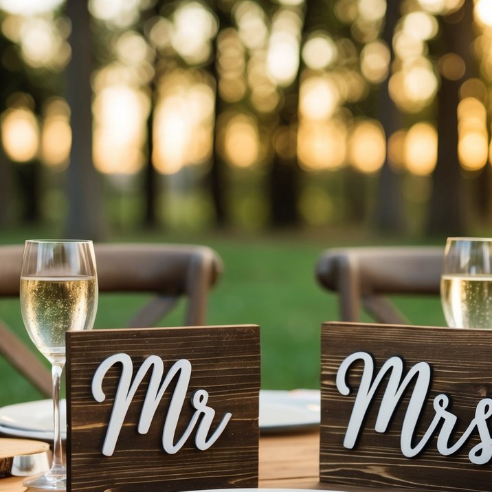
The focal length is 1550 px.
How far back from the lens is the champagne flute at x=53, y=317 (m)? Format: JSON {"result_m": 1.42}
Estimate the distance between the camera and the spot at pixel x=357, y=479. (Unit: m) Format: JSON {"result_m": 1.44}
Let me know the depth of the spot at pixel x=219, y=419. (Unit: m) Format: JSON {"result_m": 1.40}
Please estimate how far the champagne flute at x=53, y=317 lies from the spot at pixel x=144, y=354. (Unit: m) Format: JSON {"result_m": 0.11}
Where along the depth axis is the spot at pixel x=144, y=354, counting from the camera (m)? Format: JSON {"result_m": 1.36}
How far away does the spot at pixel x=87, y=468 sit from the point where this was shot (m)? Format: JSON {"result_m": 1.35}
